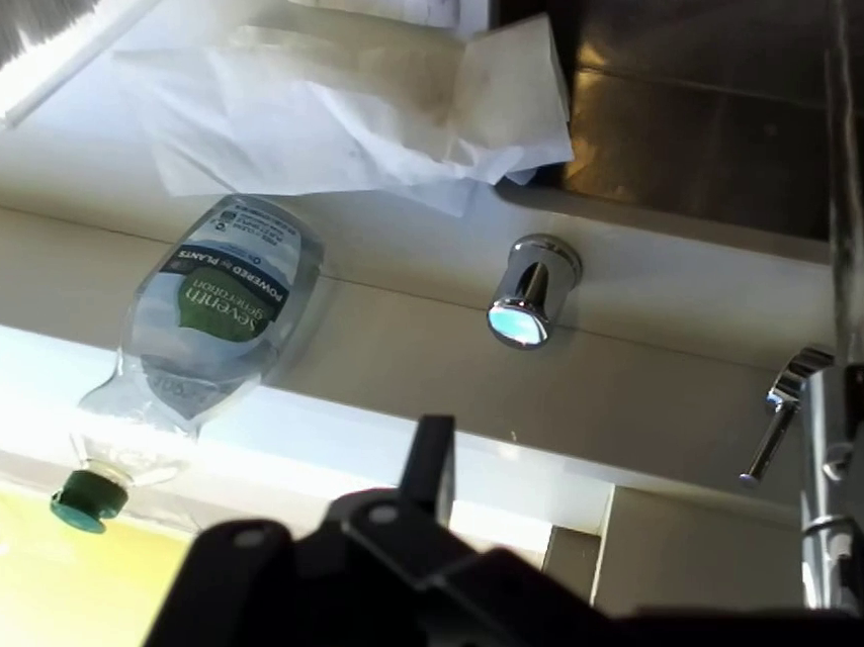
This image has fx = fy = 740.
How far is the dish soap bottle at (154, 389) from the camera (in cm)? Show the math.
True span ≈ 22.4 cm
Opposite edges: (54, 513), (294, 217)
Span in pixels = √((294 - 54)² + (513 - 217)²) = 381 px
Depth = focal length · true span / span in pixels = 740 · 22.4 / 381 = 43.5 cm
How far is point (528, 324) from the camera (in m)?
0.435
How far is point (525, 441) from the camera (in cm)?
45.8
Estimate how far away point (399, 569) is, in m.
0.102
